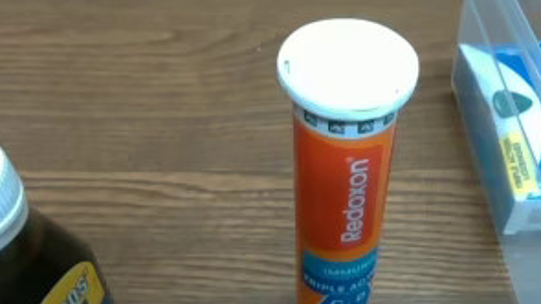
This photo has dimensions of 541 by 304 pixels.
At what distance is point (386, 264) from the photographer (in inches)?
10.23

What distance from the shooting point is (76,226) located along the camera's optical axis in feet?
0.94

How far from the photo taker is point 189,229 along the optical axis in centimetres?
28.0

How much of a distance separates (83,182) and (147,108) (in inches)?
2.28

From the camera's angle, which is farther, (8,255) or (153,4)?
(153,4)

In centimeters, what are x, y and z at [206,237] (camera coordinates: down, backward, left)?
(3.9, -27.7, 2.8)

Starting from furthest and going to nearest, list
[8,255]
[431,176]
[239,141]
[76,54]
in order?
[76,54], [239,141], [431,176], [8,255]

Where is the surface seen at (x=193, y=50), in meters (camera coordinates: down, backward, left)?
(-0.062, -0.379, 0.045)

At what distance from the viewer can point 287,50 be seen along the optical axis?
5.57 inches

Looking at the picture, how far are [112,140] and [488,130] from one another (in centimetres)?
19.1

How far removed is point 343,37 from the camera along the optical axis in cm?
14.4

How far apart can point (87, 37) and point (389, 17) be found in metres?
0.19

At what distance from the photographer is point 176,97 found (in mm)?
347

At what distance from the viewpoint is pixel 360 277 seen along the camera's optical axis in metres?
0.18

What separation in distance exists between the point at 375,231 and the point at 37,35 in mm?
299

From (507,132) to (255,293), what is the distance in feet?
0.42

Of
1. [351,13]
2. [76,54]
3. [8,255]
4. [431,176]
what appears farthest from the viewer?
[351,13]

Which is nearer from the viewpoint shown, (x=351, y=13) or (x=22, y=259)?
(x=22, y=259)

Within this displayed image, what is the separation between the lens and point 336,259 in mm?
175

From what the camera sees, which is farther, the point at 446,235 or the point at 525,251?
the point at 446,235

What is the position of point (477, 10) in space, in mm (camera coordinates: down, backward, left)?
(-69, -280, -101)

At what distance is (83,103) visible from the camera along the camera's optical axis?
1.138 feet
